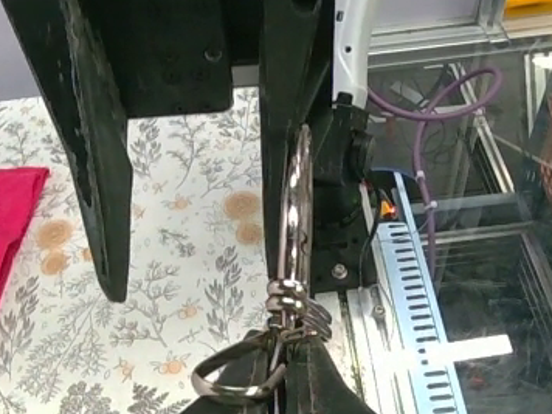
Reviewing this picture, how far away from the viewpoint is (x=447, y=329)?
1.726 feet

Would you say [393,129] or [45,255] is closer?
[45,255]

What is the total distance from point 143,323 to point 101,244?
41.0 cm

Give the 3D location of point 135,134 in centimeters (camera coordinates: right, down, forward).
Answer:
(-16.8, -8.6, 74.2)

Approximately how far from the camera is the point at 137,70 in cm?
20.9

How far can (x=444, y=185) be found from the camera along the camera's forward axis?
64.0 cm

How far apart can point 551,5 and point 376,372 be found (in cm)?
60.3

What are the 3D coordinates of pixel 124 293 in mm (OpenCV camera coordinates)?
(-46, 27, 183)

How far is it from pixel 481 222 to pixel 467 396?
0.627 feet

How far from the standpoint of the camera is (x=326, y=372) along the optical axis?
109 mm

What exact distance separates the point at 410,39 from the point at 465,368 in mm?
476

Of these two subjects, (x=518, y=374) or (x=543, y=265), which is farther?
(x=543, y=265)

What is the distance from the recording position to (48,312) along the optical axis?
0.580 metres

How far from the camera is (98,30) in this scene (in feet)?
0.638

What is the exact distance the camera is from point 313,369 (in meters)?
0.110

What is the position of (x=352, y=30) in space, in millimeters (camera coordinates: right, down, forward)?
(61, -139, 493)

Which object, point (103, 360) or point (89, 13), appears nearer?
point (89, 13)

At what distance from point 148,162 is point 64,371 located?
0.873 feet

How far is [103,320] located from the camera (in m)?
0.568

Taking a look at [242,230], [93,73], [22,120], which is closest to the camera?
[93,73]

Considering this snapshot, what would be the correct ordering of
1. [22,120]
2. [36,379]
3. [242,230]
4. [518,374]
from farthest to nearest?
[22,120]
[242,230]
[36,379]
[518,374]

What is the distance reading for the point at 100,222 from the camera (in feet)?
0.556

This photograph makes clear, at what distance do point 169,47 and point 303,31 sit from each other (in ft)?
0.187
